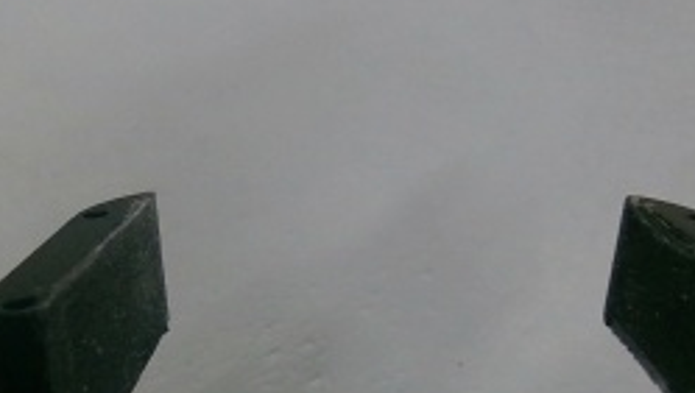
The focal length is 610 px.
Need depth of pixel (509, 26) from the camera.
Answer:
0.208 meters
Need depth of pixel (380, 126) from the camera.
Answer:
0.184 meters
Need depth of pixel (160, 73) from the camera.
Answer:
0.185 meters
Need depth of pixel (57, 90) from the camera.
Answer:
0.179 meters
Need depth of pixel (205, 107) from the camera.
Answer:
0.181 meters
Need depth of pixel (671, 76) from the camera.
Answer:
0.205 meters
